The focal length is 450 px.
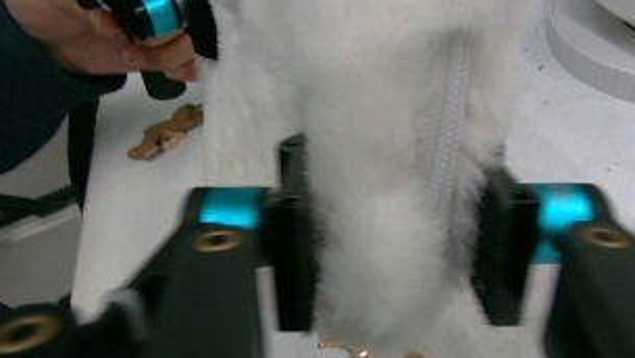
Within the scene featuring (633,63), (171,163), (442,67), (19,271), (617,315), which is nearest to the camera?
(617,315)

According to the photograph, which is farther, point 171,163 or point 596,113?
point 171,163

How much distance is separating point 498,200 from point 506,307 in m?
0.022

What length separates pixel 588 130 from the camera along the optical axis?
20.3 cm

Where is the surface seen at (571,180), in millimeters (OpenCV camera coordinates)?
(109, 0, 186)

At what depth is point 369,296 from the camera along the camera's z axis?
0.304 ft

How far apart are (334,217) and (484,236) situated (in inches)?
1.25

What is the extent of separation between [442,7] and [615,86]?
17.7cm

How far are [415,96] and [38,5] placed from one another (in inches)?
10.03

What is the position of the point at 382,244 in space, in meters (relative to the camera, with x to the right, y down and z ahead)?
(0.013, 0.013, 0.090)

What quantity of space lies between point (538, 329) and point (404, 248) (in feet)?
0.294

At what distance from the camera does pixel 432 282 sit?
0.094 metres

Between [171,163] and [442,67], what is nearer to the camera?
[442,67]

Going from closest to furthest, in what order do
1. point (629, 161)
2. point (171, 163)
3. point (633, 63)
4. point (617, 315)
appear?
point (617, 315)
point (629, 161)
point (633, 63)
point (171, 163)

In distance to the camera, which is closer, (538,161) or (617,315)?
(617,315)

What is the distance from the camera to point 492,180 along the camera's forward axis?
0.306ft

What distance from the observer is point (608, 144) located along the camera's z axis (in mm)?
193

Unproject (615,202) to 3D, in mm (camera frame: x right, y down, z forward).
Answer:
(119, 9, 172)

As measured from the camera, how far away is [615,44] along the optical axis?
8.66 inches

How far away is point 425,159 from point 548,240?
0.029 metres

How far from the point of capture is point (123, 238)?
10.04 inches

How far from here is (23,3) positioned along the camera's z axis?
26.1 centimetres

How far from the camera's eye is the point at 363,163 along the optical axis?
8.9 cm
